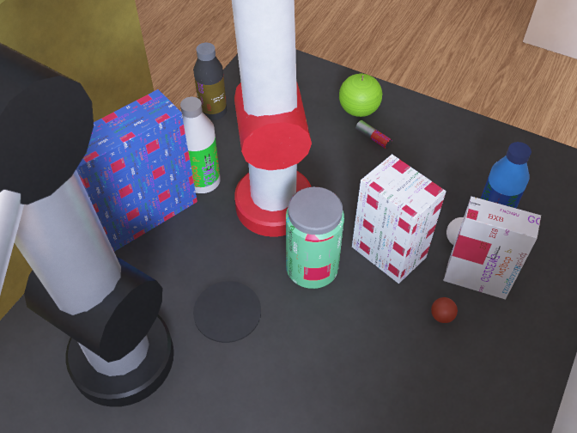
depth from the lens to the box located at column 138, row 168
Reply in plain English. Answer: 93.1 cm, roughly.
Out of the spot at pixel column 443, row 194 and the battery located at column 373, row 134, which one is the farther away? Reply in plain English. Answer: My answer is the battery located at column 373, row 134.
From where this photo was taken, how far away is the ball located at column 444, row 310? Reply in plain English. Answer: It's 92.1 cm away.
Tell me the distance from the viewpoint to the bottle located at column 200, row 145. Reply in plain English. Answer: Somewhere near 99.6 cm.
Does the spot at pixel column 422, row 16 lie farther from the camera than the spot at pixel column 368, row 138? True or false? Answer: true
